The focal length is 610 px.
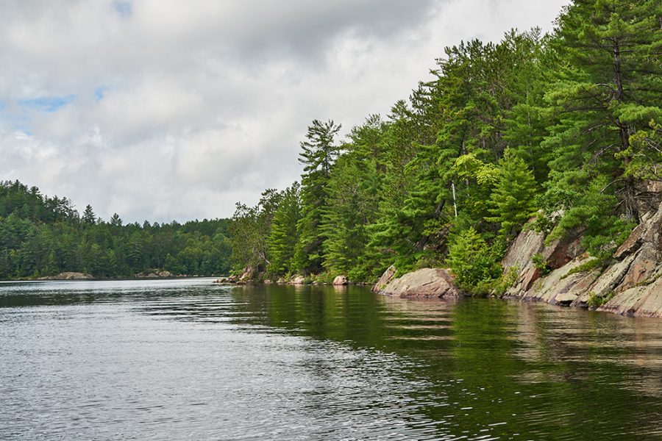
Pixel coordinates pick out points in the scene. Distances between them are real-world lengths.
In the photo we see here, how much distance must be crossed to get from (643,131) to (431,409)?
28.3 meters

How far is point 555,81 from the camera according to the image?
51656 millimetres

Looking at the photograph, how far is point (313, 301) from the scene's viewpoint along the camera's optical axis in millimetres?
52125

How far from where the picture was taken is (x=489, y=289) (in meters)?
50.8

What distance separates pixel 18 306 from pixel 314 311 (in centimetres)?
3188

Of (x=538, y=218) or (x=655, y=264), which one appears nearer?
(x=655, y=264)

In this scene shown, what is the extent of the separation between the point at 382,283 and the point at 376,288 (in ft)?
3.11

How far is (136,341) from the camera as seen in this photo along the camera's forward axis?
26.8 m

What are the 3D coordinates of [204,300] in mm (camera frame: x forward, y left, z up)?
(60844, 12672, -7971)

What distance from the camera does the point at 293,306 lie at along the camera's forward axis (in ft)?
153

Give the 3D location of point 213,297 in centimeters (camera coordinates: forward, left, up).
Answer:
(6694, 1289, -845)

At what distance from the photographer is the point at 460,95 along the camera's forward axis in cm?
6272

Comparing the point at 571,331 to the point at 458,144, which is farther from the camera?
the point at 458,144

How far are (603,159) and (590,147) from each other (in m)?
1.18

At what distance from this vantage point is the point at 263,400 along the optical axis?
14.4m

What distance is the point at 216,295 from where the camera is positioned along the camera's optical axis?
7044cm

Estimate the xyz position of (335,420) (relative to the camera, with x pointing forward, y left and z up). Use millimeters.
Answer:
(12344, -97, -4046)

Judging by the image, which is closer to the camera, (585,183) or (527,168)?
(585,183)

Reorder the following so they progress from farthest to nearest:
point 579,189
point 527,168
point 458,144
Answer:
point 458,144 > point 527,168 > point 579,189

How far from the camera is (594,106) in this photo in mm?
38188

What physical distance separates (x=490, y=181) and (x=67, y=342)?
4145cm

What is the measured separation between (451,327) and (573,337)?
20.8 ft

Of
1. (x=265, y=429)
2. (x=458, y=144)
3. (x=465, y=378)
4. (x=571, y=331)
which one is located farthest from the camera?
(x=458, y=144)
